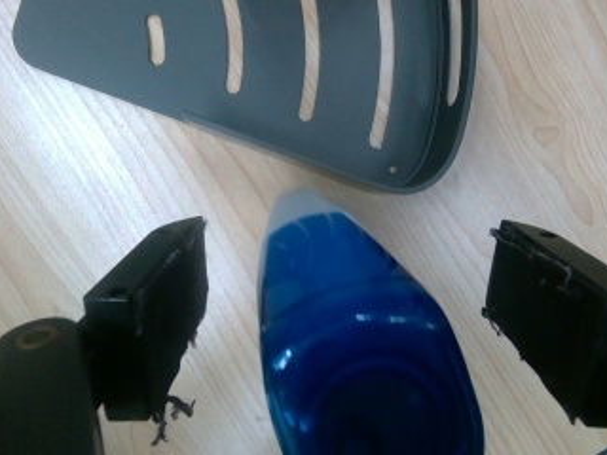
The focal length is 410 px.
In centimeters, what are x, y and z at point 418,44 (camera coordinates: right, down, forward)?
(6.1, -9.7, 21.7)

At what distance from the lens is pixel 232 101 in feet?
0.712

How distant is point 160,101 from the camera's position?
215 millimetres

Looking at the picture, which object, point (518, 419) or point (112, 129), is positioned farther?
point (518, 419)

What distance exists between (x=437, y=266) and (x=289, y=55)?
14.1 centimetres

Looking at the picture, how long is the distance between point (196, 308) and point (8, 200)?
0.601 ft

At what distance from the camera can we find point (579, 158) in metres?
0.231

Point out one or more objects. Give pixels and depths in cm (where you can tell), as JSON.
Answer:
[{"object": "bottle", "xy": [361, 342]}, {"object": "rack", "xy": [268, 86], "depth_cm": 21.8}]

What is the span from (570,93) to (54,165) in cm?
28.4

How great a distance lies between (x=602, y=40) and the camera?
0.225m

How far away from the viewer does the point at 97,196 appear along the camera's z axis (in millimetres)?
220

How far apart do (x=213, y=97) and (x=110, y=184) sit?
0.235 ft

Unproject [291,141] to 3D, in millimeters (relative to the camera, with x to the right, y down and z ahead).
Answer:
(-6, -46, 221)

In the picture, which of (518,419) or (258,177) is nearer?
(258,177)

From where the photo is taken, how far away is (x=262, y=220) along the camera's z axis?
226 millimetres

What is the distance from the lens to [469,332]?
0.239 meters

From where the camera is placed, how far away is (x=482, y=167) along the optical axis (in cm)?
22.9
